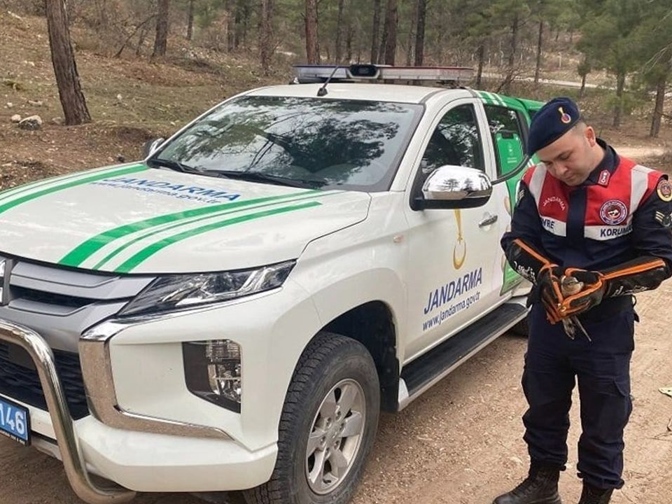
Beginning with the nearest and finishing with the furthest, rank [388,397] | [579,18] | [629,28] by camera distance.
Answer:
[388,397] → [629,28] → [579,18]

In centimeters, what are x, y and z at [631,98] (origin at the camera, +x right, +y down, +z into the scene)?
(803, -418, 1853)

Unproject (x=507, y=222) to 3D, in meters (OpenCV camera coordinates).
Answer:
(1.11, -0.19, 4.40)

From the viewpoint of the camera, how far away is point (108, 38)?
19.4 metres

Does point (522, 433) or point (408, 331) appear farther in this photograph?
point (522, 433)

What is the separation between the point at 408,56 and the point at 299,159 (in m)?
34.8

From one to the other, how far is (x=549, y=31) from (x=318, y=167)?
153ft

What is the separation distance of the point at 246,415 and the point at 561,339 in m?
1.35

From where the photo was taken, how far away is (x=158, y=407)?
7.41 ft

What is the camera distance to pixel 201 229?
99.5 inches

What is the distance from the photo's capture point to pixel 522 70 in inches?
1220

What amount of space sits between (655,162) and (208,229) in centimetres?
2045

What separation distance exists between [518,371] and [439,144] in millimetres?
1904

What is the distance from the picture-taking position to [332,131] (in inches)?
145

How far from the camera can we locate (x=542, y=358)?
2919mm

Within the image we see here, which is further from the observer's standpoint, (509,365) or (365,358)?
(509,365)

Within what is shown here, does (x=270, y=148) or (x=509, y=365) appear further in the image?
(x=509, y=365)

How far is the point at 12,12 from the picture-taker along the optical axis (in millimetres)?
21109

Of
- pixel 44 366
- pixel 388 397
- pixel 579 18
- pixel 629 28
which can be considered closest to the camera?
pixel 44 366

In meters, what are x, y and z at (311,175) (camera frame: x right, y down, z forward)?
(-0.12, -0.39, 3.41)

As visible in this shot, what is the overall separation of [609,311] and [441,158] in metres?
1.37

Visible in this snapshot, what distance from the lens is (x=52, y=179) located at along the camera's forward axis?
333 cm

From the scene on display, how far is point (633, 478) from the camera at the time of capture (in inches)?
138
